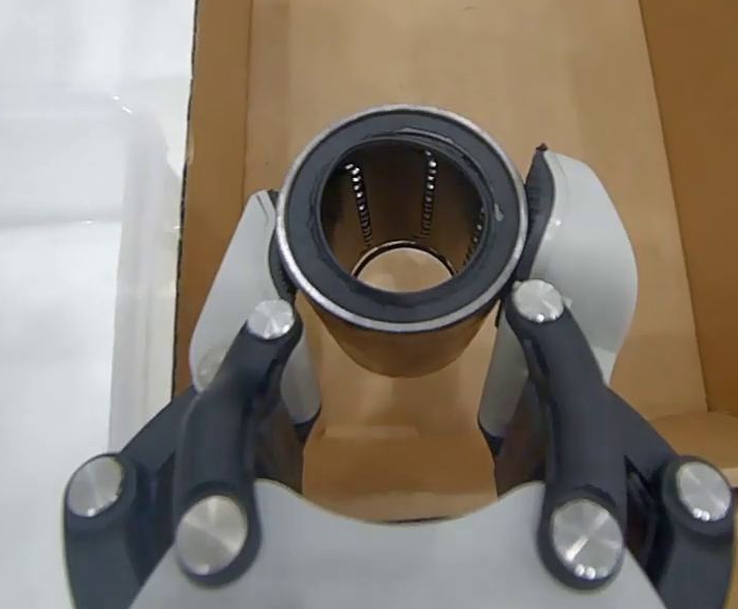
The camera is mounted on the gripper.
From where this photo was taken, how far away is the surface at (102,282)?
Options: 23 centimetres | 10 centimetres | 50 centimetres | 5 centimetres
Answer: 23 centimetres
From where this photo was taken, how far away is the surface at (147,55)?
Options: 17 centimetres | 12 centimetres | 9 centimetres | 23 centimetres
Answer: 23 centimetres
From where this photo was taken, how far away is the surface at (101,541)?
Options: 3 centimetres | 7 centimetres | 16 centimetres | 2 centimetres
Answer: 7 centimetres
